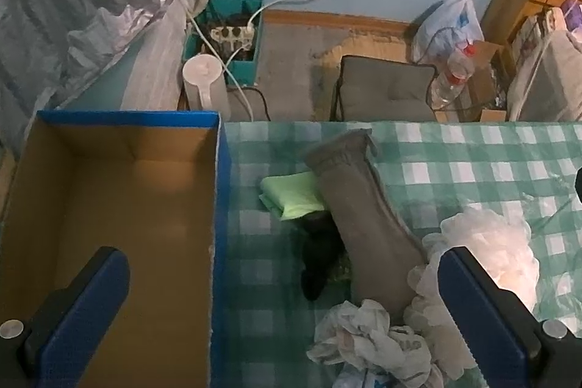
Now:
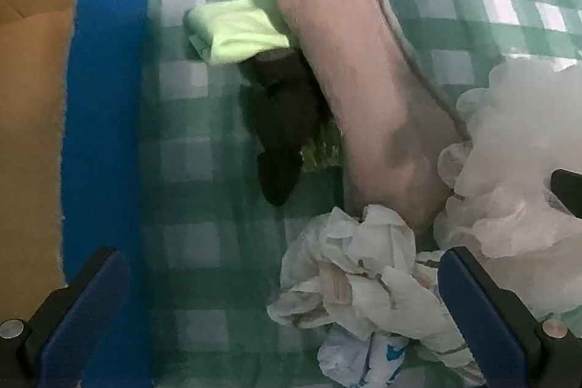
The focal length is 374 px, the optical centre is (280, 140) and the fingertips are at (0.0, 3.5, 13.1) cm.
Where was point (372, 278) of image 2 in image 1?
[365, 336]
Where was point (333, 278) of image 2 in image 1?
[344, 337]
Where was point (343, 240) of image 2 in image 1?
[350, 316]
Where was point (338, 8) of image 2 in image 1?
[353, 192]
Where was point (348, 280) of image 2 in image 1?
[352, 338]
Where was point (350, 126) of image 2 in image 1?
[356, 259]
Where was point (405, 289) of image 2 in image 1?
[383, 341]
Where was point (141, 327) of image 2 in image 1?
[219, 373]
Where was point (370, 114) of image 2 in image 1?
[368, 252]
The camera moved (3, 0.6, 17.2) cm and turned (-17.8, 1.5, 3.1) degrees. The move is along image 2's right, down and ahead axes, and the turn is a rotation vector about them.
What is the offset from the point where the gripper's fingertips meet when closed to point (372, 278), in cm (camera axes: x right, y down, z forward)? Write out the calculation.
In image 1: (365, 336)
Lens distortion: too large to triangulate
Depth by eye ~ 17.2 cm
Right of the camera ~ 4.6 cm
Down from the camera ~ 6.8 cm
Offset = (right, down, depth) - fingertips = (4.6, 6.8, 17.2) - (0.0, 3.5, 13.1) = (4.6, 3.3, 4.1) cm
Between the fingers? no
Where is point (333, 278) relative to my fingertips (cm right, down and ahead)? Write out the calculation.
In image 1: (344, 337)
Lens distortion: too large to triangulate
Depth by eye ~ 17.5 cm
Right of the camera ~ 2.6 cm
Down from the camera ~ 6.8 cm
Offset = (right, down, depth) - fingertips = (2.6, 6.8, 17.5) - (0.0, 3.5, 13.1) = (2.6, 3.3, 4.4) cm
Between the fingers? no
